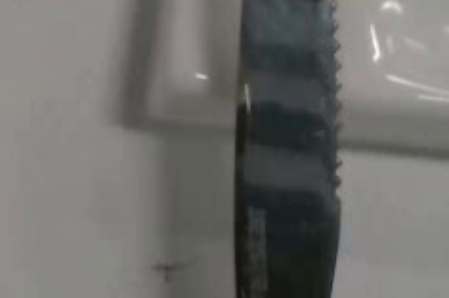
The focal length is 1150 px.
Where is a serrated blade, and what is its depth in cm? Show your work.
Position in the image: (287, 209)
Edges: (235, 177), (337, 177)
Apparent span = 337 - 235 = 102 px
Real span ≈ 1.4 cm
Depth = focal length × real span / apparent span = 1150 × 1.4 / 102 = 15.8 cm
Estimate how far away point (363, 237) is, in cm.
21.1
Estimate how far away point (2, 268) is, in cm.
21.1
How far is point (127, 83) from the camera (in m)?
0.210
